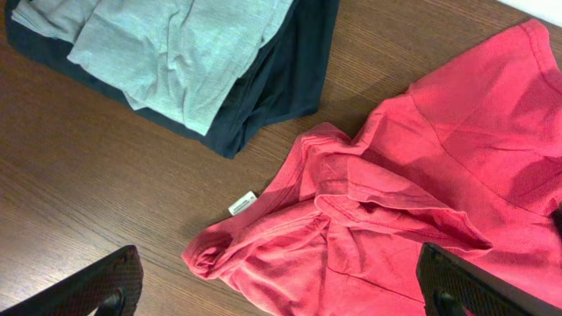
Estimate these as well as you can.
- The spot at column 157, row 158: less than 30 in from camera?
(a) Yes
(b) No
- (a) Yes
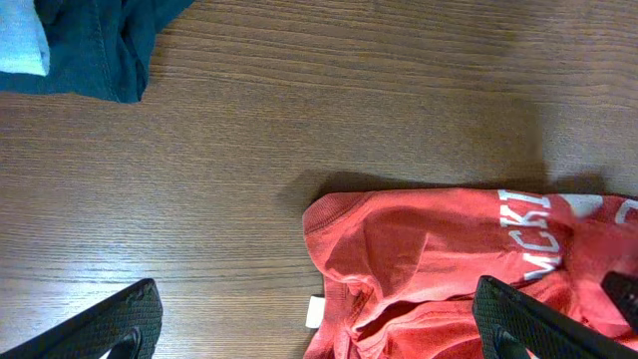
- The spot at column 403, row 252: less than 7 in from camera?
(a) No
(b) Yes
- (a) No
